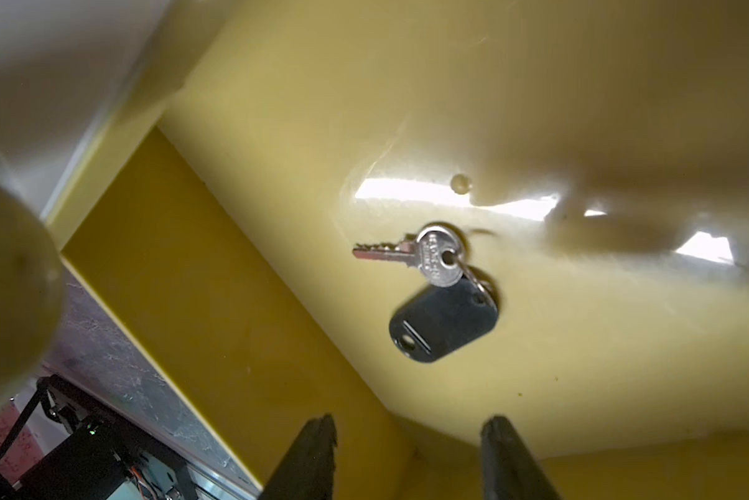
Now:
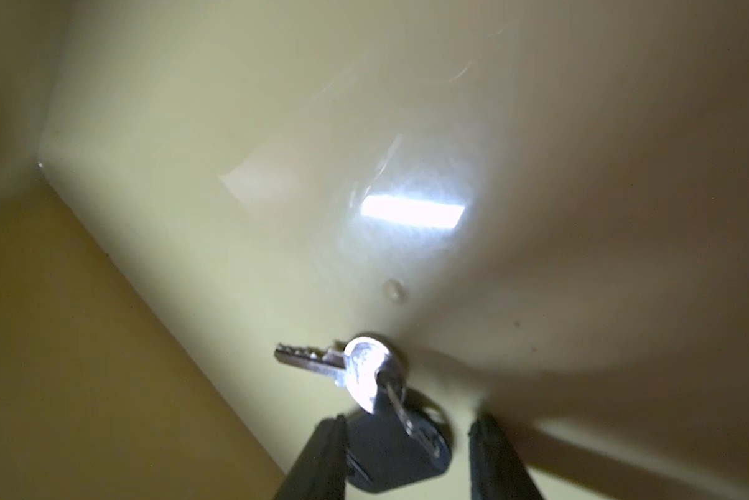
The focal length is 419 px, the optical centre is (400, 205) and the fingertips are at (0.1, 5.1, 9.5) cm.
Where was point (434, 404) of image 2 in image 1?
[487, 277]
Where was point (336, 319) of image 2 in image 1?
[409, 215]
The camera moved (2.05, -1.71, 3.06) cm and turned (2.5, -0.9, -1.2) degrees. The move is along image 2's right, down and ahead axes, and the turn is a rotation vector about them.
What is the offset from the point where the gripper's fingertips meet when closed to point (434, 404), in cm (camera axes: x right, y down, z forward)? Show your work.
In image 1: (487, 277)
Lens distortion: small
Corrected for the turn = (487, 277) rotated by (-2.5, 0.9, 1.2) degrees = (493, 298)
Parallax in y = 298 − 404 = -106 px
Pixels from centre = 298 − 205 = 93 px
Depth = (focal length × move down − pixels from centre × move ahead) ÷ parallax = (419 × (-1.71) − 93 × 3.06) ÷ (-106) = (-716.49 − 284.58) ÷ (-106) = -1001.07 ÷ (-106) = 9.4 cm
Right of the camera ≈ 0.8 cm
Down from the camera ≈ 4.2 cm
Offset = (right, down, depth) − fingertips = (0.8, 4.2, 9.4) − (0.1, 5.1, 9.5) = (0.7, -0.9, -0.1) cm
If I closed now, would that point be between the fingertips? yes
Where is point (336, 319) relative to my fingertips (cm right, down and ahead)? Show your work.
In image 1: (409, 215)
Lens distortion: small, but non-square pixels can throw off triangulation
Depth by eye ≈ 10.2 cm
Right of the camera ≈ -1.6 cm
Down from the camera ≈ 2.6 cm
Offset = (right, down, depth) − fingertips = (-1.6, 2.6, 10.2) − (0.1, 5.1, 9.5) = (-1.7, -2.5, 0.7) cm
If I closed now, would that point be between the fingertips? no
